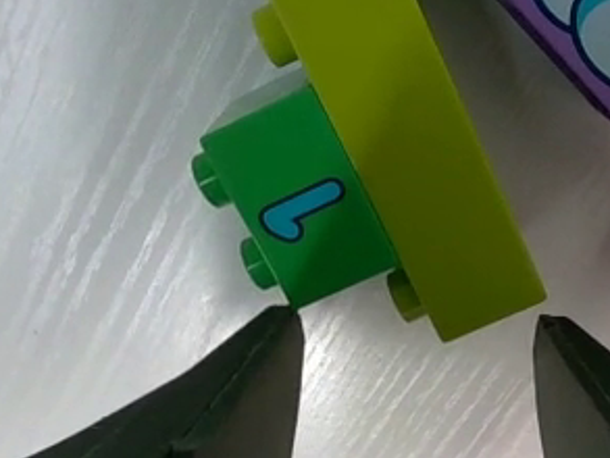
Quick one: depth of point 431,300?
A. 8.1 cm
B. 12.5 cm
B.
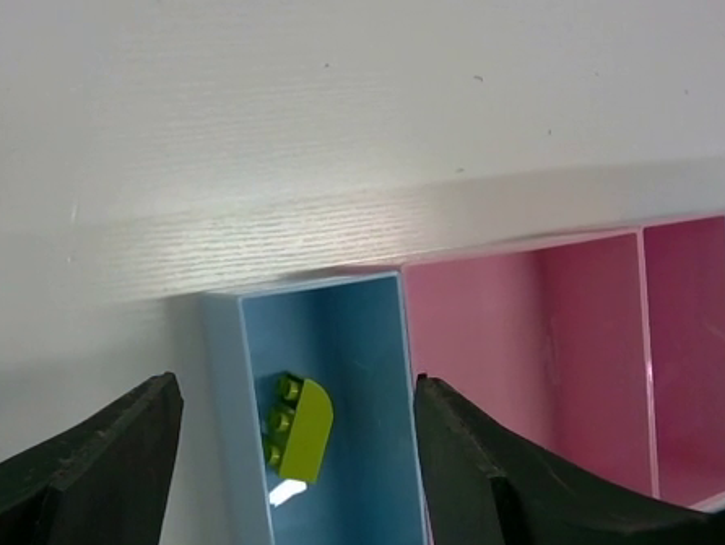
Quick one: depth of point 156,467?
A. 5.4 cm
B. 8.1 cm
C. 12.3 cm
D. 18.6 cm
C.
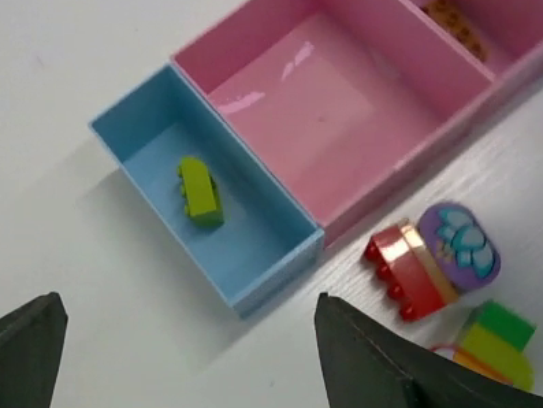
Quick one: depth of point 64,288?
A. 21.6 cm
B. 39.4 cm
B.
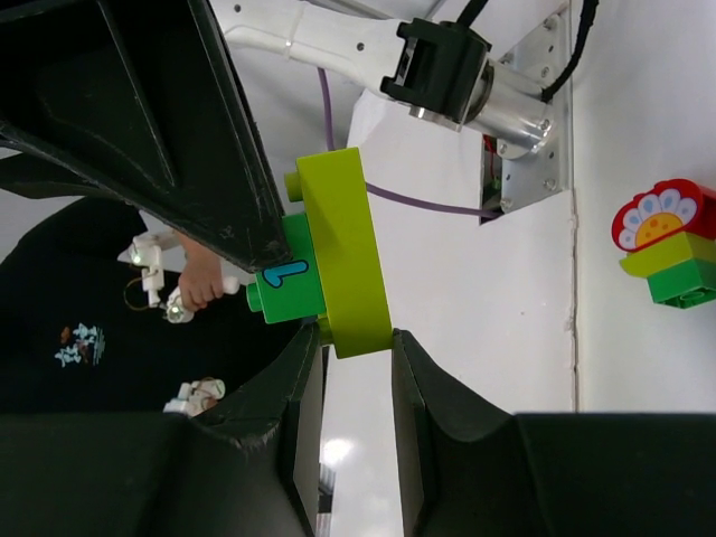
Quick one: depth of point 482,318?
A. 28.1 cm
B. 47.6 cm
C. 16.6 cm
B.
